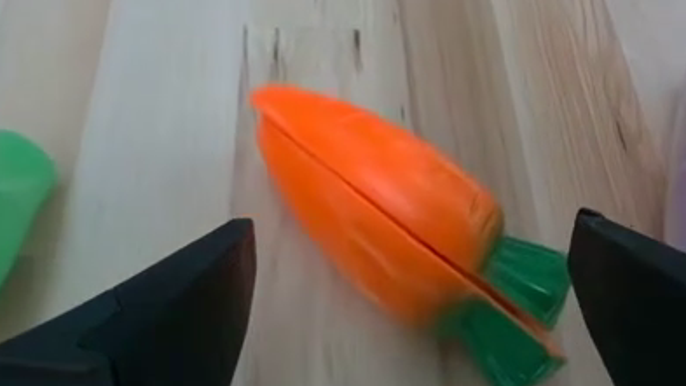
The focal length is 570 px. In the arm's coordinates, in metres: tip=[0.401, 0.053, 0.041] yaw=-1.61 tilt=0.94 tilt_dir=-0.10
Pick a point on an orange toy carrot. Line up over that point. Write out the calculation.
Orange toy carrot: pixel (404, 220)
Spot straight below the gripper: (400, 265)
Error right in the image ≈ 0.001 m
Error up in the image ≈ 0.009 m
Image right, in the arm's axes = (cos(yaw), sin(yaw)) = (cos(-1.61), sin(-1.61)) = (-0.039, -0.999)
Image up, in the arm's axes = (-sin(yaw), cos(yaw)) = (0.999, -0.039)
Move = error right * image right + error up * image up = 0.001 * (-0.039, -0.999) + 0.009 * (0.999, -0.039) = (0.009, -0.001) m
New position = tip + move = (0.401, 0.053) + (0.009, -0.001) = (0.410, 0.052) m
Length of the move = sqrt(0.009^2 + (-0.001)^2) = 0.009 m
Already lined up (within 0.02 m)? 0.009 < 0.02, so yes
